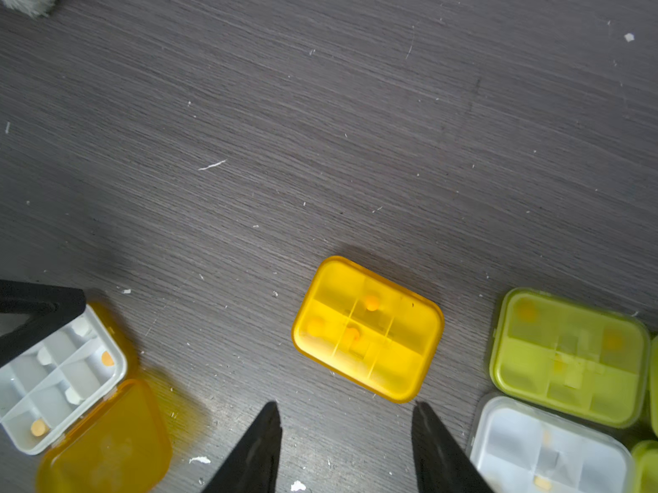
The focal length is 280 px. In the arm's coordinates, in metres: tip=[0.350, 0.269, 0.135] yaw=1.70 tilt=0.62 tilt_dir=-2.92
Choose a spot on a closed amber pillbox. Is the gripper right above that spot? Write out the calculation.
Closed amber pillbox: at (367, 326)
Going straight down, the gripper lands at: (367, 357)
Offset right in the picture ≈ 0.000 m
Offset up in the picture ≈ 0.019 m
Picture right, in the arm's axes = (cos(yaw), sin(yaw)) = (cos(1.70), sin(1.70)) = (-0.129, 0.992)
Picture up, in the arm's axes = (-sin(yaw), cos(yaw)) = (-0.992, -0.129)
Move = offset right × picture right + offset up × picture up = 0.000 × (-0.129, 0.992) + 0.019 × (-0.992, -0.129) = (-0.019, -0.002) m
Target = tip + move = (0.350, 0.269) + (-0.019, -0.002) = (0.331, 0.267) m
Distance to move = √((-0.019)² + (-0.002)²) = 0.019 m
Lined up (within 0.02 m)? 0.019 < 0.02, so yes
